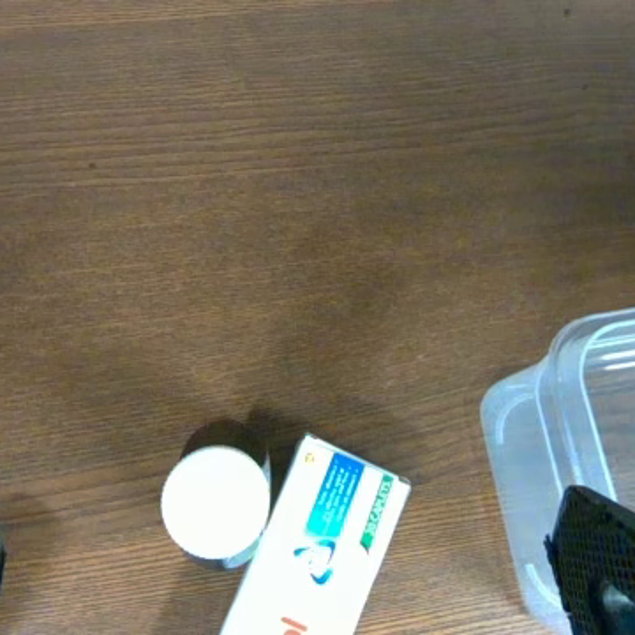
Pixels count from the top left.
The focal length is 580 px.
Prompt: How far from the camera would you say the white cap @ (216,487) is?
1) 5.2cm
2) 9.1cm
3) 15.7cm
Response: 3) 15.7cm

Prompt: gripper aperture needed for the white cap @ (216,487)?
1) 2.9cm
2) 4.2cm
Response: 1) 2.9cm

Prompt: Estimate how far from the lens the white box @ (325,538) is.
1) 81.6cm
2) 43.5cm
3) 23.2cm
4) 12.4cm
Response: 3) 23.2cm

